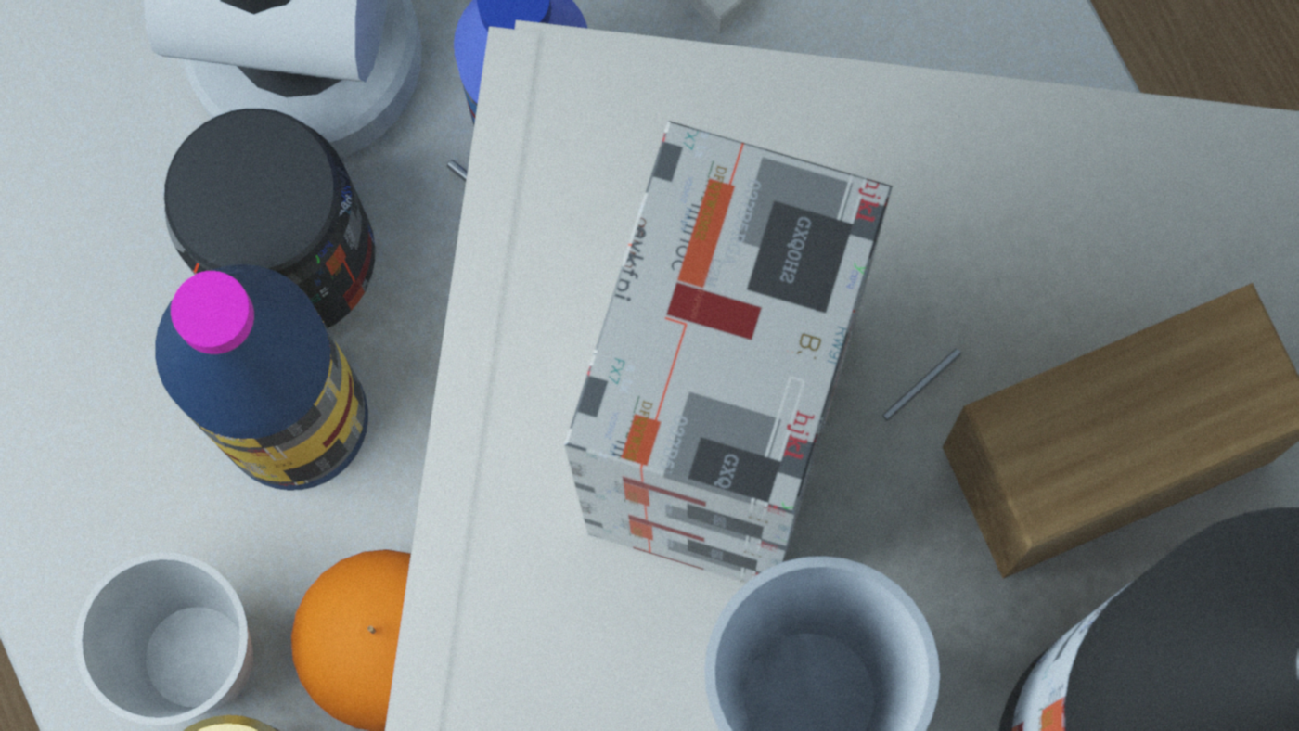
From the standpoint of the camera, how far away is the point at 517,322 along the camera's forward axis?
2.842ft

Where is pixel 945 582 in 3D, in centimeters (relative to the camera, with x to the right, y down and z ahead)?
(9.6, 7.0, 84.6)

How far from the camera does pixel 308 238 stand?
44.20 inches

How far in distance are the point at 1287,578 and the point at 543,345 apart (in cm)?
34.3

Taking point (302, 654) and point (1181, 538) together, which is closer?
point (1181, 538)

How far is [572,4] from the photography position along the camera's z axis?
1124mm

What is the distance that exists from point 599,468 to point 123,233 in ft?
1.94

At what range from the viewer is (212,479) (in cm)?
121.9

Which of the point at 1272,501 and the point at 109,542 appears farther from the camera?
the point at 109,542

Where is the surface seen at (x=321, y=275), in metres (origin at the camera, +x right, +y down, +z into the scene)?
(-0.144, -0.040, 1.149)

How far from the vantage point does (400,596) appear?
3.723 feet

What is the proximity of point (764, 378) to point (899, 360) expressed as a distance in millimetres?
176

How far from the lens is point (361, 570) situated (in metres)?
1.14

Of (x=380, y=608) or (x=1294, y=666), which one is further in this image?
(x=380, y=608)

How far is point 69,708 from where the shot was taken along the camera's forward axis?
1.20m

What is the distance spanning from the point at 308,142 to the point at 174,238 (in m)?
0.07

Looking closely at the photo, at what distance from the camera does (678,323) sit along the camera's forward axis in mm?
697
